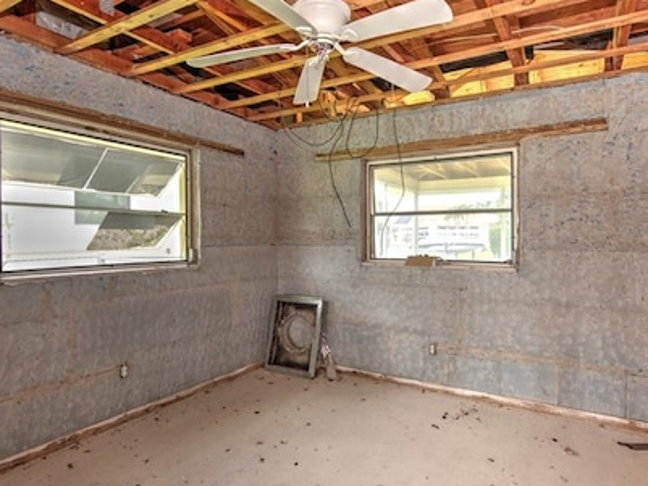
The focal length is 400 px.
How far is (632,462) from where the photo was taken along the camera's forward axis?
2.26m

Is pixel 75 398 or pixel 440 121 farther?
pixel 440 121

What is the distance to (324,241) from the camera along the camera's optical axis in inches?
158

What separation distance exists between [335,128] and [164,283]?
2.10 meters

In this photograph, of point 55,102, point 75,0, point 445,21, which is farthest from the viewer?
point 55,102

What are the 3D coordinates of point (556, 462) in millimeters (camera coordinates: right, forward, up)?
(1382, 2298, -1292)

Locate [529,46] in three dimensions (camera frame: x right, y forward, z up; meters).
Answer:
(1.38, 2.54, 1.32)

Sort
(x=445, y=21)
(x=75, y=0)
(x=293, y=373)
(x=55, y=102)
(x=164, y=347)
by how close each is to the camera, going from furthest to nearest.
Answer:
(x=293, y=373)
(x=164, y=347)
(x=55, y=102)
(x=75, y=0)
(x=445, y=21)

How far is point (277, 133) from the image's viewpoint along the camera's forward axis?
4.27 meters

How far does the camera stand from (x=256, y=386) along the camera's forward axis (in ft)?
11.9

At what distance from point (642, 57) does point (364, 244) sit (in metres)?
2.54

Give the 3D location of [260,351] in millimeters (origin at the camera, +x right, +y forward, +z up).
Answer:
(-615, 4140, -1088)

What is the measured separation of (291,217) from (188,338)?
1532mm

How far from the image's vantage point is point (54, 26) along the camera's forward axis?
8.26 ft

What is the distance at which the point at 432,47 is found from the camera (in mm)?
2635

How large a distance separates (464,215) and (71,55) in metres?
3.08

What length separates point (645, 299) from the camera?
2.60 m

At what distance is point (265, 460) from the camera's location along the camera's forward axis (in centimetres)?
244

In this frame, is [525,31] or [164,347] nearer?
[525,31]

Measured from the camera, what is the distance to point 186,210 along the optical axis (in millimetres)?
3520

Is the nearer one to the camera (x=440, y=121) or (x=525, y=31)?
(x=525, y=31)

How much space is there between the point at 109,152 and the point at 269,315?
209cm

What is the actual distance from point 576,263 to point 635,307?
1.52ft
